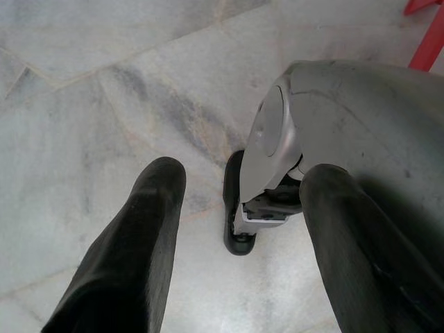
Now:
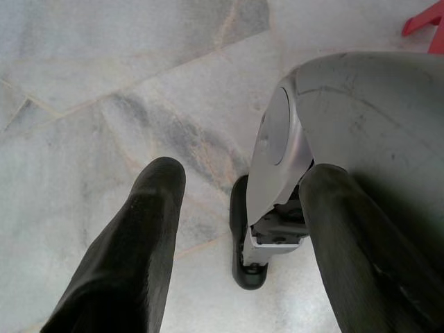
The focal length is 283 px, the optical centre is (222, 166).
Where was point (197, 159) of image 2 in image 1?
[193, 134]
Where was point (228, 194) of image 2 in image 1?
[222, 168]
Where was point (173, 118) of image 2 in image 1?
[171, 92]
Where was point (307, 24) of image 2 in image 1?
out of view
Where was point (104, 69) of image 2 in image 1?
[102, 40]
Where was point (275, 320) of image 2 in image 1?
[261, 282]
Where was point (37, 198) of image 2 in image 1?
[41, 165]
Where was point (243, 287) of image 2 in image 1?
[232, 253]
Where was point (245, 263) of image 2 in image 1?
[235, 233]
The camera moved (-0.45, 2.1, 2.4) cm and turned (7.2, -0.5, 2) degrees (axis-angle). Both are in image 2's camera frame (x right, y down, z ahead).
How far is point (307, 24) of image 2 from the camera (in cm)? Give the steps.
Match in image 1: out of view, so can't triangulate
Depth by eye: about 54.7 cm
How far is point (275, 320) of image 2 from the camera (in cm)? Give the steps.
Match in image 1: (261, 282)
Lens distortion: small
Corrected for the turn = (261, 282) rotated by (-7.2, 0.5, -2) degrees = (271, 325)
Parallax in y = 325 - 320 = 5 px, too small to triangulate
Depth by eye: about 51.5 cm
